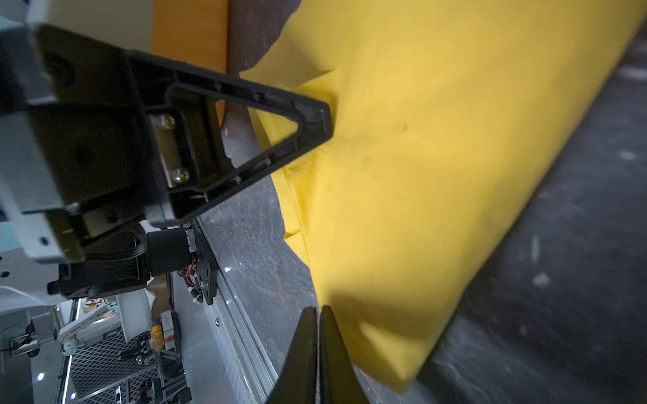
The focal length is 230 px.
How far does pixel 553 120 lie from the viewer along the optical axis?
50 mm

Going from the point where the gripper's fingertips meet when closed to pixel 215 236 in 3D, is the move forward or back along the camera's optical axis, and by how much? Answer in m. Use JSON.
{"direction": "forward", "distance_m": 0.198}

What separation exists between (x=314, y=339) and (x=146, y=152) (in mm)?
92

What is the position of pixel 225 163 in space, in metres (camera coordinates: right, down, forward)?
(-0.049, -0.015, 0.122)

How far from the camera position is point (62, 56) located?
0.211 ft

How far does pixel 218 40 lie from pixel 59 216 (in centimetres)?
18.7

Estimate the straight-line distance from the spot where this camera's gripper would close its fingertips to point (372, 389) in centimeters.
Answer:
4.5

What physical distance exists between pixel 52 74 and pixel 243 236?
0.555ft

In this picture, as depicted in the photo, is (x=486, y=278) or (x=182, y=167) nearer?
(x=486, y=278)

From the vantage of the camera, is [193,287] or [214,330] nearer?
[214,330]

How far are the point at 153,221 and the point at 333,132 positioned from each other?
8.6 cm

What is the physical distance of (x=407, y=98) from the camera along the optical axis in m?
0.065

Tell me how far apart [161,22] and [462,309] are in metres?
0.246

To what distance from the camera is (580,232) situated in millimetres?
52

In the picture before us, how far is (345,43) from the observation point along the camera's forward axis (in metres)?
0.090

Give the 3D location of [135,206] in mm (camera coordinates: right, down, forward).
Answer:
(-77, 5, 96)

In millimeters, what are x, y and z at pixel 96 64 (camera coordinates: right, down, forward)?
(-72, -39, 74)

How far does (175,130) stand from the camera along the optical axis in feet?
0.314

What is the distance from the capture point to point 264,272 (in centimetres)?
18.6

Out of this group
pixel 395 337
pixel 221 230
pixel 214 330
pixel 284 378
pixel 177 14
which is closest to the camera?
pixel 284 378

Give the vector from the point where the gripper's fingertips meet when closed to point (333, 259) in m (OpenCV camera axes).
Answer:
(0.008, -0.023, 0.007)

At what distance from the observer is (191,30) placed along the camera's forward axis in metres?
0.186

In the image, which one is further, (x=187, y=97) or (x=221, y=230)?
(x=221, y=230)

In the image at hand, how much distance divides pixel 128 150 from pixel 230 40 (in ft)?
0.519

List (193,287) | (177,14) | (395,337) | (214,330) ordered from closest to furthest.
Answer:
1. (395,337)
2. (177,14)
3. (214,330)
4. (193,287)

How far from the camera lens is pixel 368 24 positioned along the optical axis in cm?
7.4

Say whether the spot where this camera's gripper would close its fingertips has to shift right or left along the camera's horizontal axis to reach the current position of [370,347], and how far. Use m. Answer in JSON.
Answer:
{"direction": "right", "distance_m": 0.021}
